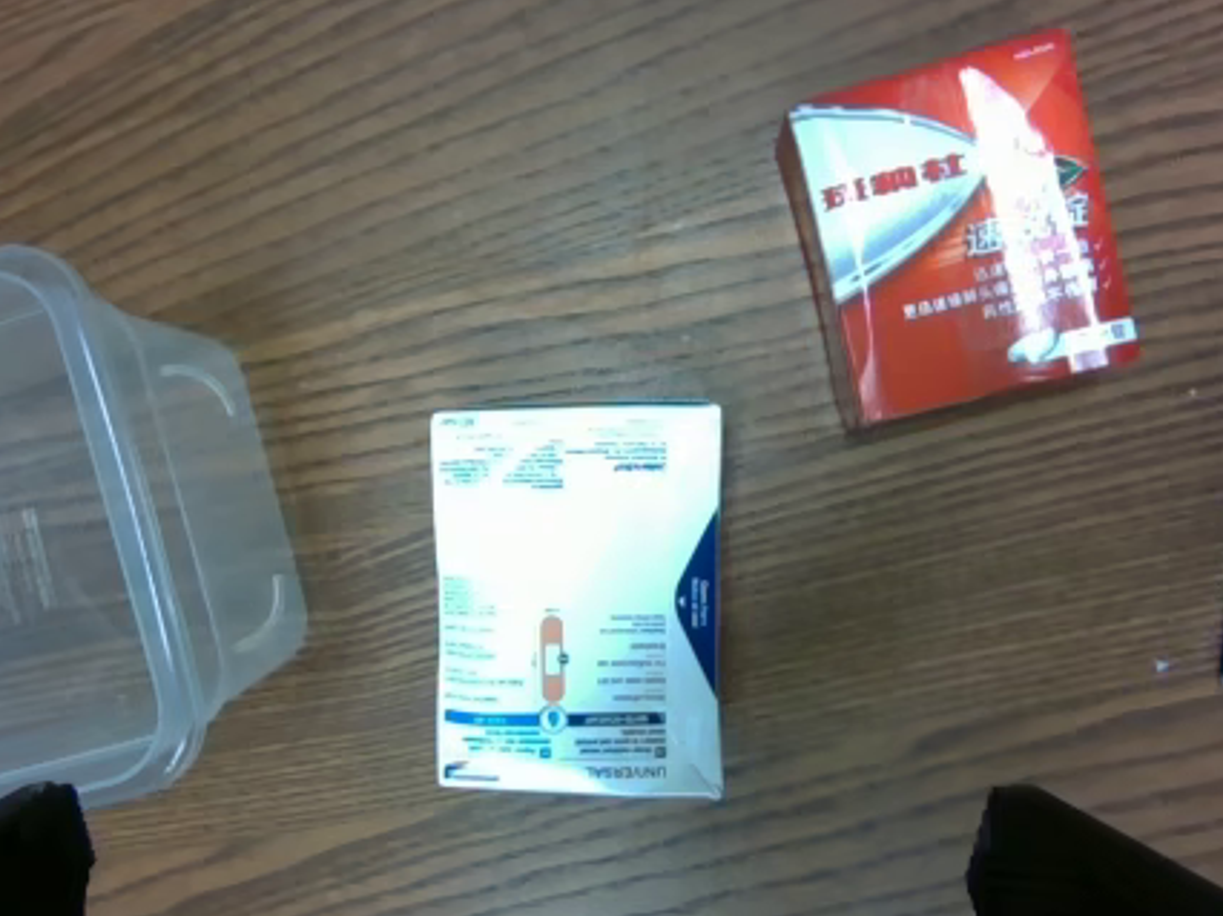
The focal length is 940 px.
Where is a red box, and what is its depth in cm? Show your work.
Position in the image: (937, 156)
Opposite edges: (917, 70), (993, 392)
Apparent size = sqrt((993 - 917)**2 + (392 - 70)**2) = 331 px
Actual size ~ 8.6 cm
Depth = focal length * actual size / apparent size = 940 * 8.6 / 331 = 24.4 cm
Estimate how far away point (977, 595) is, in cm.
27.3
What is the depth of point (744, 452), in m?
0.28
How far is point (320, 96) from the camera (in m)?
0.30
